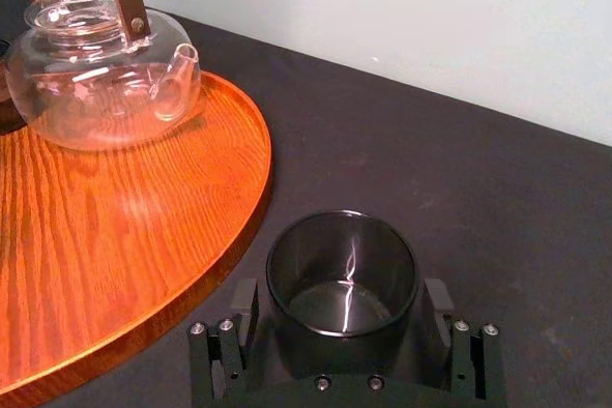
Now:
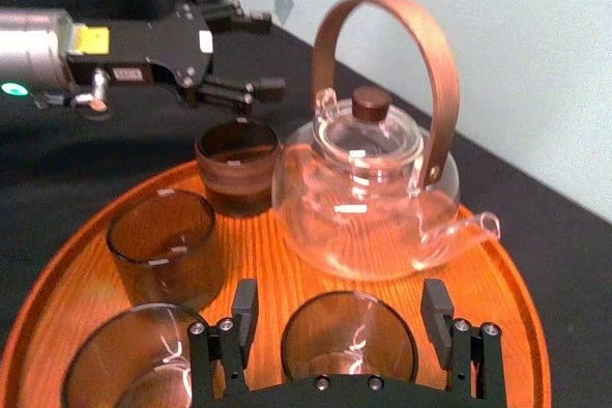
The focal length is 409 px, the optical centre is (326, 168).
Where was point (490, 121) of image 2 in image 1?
[251, 17]
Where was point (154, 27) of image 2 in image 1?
out of view
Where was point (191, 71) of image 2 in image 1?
out of view
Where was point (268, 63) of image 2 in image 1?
hidden
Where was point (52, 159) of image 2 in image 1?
out of view
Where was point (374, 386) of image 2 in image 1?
on the gripper
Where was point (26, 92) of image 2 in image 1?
out of view
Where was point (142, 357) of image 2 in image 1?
out of view
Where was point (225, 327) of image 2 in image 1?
on the gripper
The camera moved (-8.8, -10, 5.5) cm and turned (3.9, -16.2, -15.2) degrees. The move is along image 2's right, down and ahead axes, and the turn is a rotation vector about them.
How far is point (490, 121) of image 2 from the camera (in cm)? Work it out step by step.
Same point in image 1: (251, 17)
Lens distortion: small
Corrected for the turn = (251, 17) rotated by (-3.9, 16.2, 15.2) degrees = (404, 49)
Parallax in x = 404 - 490 = -86 px
Pixels from centre = 404 - 326 = 78 px
Depth = (focal length · move right - pixels from centre · move ahead) / parallax = (409 · (-8.8) - 78 · 5.5) / (-86) = (-3599.2 - 429) / (-86) = -4028.2 / (-86) = 46.8 cm
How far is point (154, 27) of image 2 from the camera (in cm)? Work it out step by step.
Same point in image 1: out of view, so can't triangulate
Depth by eye ≈ 30.8 cm
